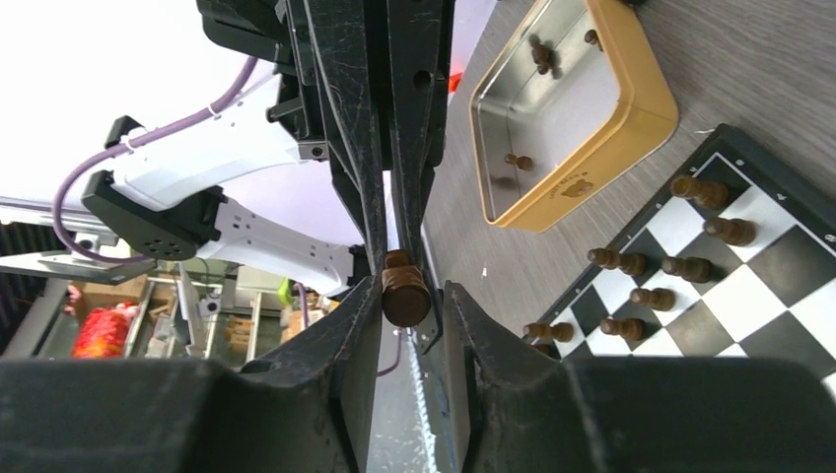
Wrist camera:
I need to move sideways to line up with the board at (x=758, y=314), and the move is 18.6 cm right.
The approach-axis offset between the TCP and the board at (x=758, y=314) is 3.1 cm.
